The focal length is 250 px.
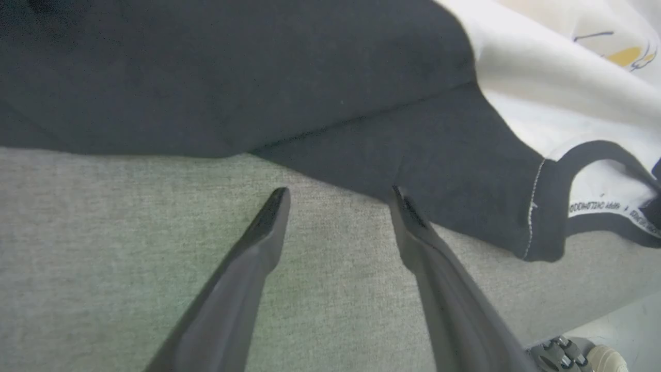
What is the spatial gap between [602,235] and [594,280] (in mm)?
30

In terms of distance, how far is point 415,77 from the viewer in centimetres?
11.5

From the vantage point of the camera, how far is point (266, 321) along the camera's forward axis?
10.3cm

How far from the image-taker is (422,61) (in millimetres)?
112

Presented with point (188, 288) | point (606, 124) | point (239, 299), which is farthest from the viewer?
point (606, 124)

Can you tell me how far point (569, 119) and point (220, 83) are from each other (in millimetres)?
191

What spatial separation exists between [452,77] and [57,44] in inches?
6.23

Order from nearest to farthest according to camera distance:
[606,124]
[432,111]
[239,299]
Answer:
[239,299] → [432,111] → [606,124]

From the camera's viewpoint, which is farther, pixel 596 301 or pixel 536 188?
pixel 596 301

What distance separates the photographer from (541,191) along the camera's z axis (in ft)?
0.447

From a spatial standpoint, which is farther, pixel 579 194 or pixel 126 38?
pixel 579 194

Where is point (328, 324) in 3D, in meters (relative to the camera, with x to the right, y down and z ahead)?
(0.000, 0.065, 0.110)

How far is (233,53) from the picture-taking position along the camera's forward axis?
0.094m

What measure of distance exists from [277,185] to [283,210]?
0.044 feet

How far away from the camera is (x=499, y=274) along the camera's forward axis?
5.27 inches

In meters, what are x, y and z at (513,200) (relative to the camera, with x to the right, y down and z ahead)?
(0.099, 0.013, 0.133)

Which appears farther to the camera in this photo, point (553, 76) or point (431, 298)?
point (553, 76)

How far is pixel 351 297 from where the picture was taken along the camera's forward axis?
0.113m

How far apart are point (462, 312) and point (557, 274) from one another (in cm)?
13.8

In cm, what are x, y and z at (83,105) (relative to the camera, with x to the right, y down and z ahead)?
(-8.4, -2.4, 8.4)

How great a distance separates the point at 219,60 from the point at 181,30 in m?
0.016

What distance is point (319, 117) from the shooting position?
0.105 m

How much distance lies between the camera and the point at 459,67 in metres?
0.120
